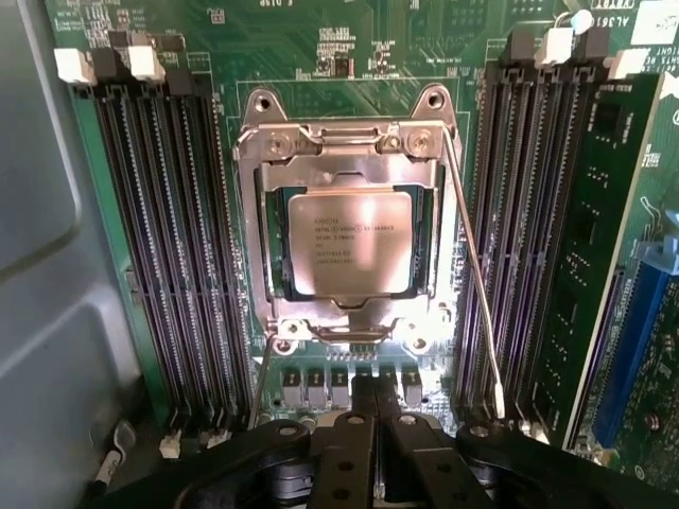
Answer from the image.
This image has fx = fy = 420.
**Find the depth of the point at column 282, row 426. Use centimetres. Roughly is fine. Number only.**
10

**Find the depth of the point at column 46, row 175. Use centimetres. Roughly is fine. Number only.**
13

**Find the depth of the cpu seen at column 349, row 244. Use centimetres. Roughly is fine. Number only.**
15

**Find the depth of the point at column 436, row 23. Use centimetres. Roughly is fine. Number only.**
13

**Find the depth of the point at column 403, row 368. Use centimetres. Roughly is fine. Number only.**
18

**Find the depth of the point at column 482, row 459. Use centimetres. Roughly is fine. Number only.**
9

